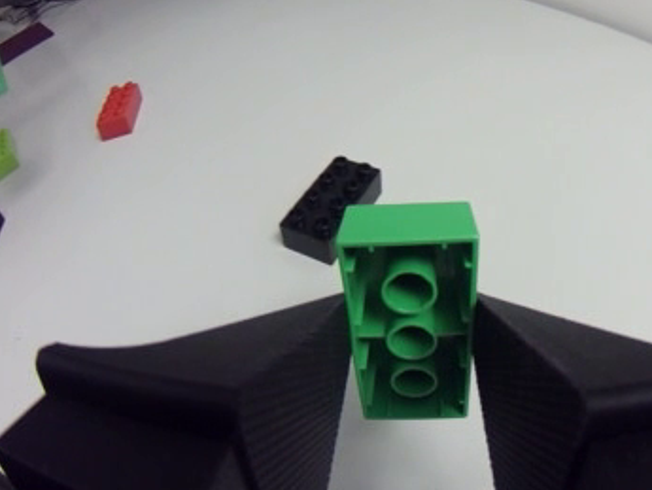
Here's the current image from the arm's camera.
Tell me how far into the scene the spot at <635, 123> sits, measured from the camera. 28.6 centimeters
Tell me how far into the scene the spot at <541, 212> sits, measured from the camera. 23.6 centimeters
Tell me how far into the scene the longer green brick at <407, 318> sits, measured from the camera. 10.1 centimeters
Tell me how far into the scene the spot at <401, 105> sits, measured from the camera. 32.8 centimeters
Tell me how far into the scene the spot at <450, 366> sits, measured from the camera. 11.2 centimeters
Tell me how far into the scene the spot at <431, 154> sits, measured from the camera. 28.3 centimeters
